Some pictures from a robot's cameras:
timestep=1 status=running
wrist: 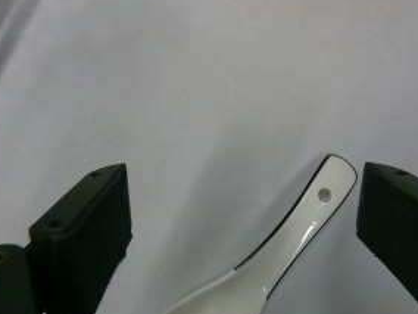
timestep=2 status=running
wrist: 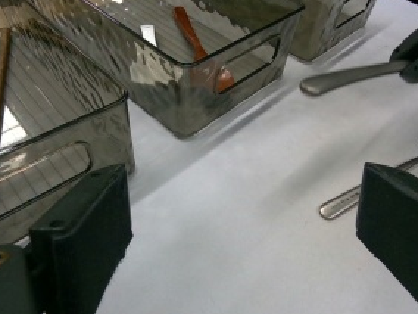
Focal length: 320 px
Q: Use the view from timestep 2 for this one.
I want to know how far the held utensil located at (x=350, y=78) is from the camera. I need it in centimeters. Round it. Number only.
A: 22
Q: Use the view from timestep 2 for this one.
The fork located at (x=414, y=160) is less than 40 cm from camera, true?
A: yes
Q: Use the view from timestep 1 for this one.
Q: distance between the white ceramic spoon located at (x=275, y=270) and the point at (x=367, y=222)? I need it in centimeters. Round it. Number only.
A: 6
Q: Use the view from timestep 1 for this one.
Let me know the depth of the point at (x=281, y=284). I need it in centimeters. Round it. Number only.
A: 14
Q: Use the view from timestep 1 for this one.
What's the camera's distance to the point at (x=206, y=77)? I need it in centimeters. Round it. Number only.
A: 15
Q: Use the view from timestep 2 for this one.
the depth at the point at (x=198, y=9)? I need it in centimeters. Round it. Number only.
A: 39
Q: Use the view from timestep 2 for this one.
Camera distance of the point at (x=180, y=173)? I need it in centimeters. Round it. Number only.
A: 25
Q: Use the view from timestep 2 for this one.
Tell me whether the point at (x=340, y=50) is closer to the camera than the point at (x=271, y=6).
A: no
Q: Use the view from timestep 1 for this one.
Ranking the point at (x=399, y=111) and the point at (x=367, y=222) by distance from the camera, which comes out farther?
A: point at (x=399, y=111)
